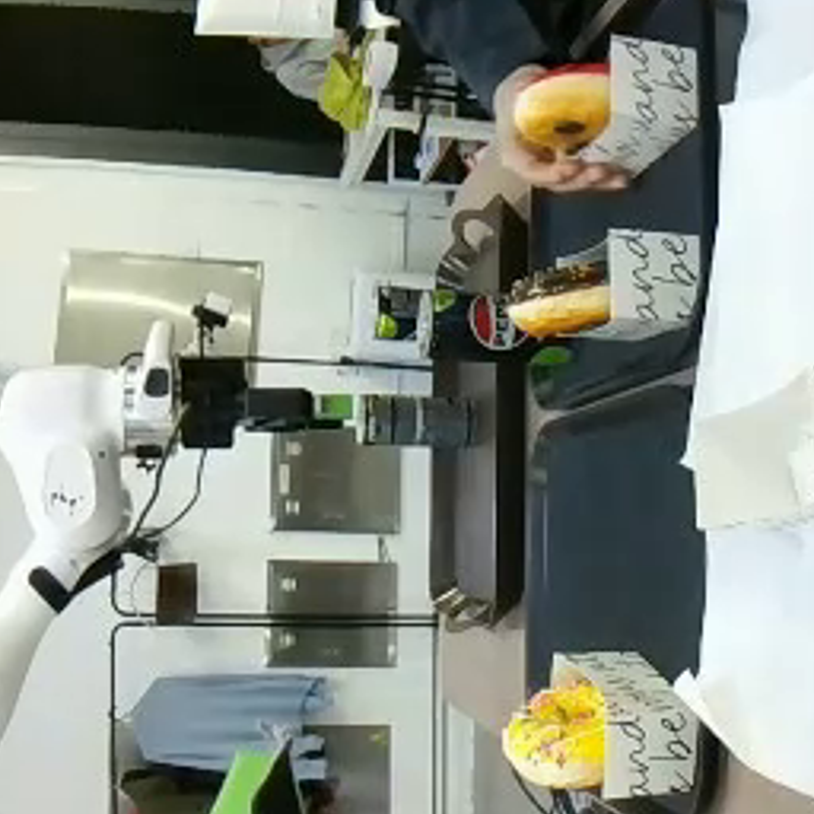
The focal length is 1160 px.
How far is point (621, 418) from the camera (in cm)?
69.8
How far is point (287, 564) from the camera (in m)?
4.035
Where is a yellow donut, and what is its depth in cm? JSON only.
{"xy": [554, 739], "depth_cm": 62.9}
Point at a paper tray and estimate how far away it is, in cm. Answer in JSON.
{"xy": [618, 548], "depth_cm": 70.2}
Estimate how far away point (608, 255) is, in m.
0.621
